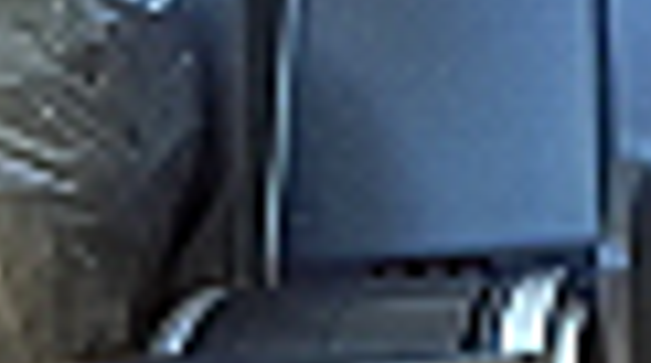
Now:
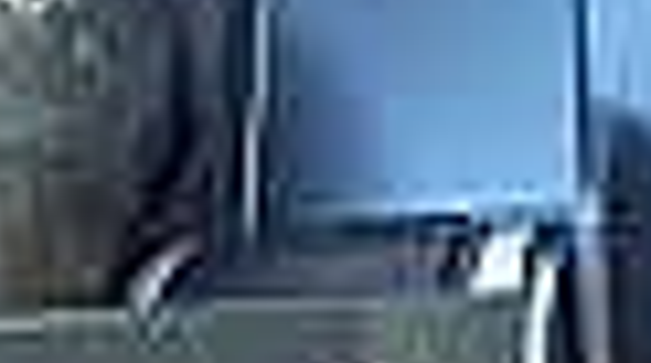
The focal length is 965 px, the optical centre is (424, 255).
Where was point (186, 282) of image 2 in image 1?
[216, 326]
